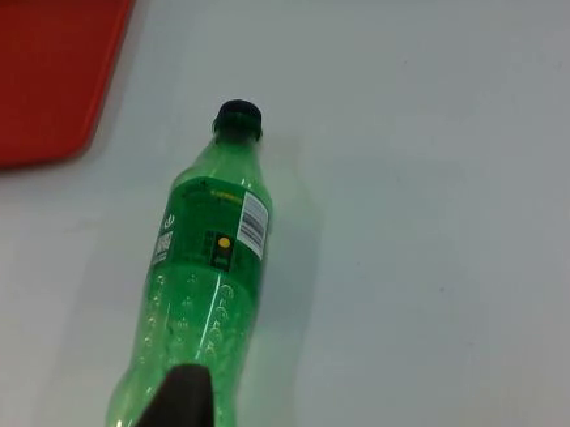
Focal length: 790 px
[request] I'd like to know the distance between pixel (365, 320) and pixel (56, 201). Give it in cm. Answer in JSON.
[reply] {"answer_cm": 21.2}
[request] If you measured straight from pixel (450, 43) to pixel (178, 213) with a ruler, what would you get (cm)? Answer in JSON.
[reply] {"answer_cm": 28.1}
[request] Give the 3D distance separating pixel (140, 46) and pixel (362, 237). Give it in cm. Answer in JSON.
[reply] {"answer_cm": 24.4}
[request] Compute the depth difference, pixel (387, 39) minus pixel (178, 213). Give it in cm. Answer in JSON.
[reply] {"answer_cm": 17.8}
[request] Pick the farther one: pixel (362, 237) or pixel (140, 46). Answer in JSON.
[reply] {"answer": "pixel (140, 46)"}
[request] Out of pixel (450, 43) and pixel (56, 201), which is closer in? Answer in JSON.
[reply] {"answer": "pixel (56, 201)"}
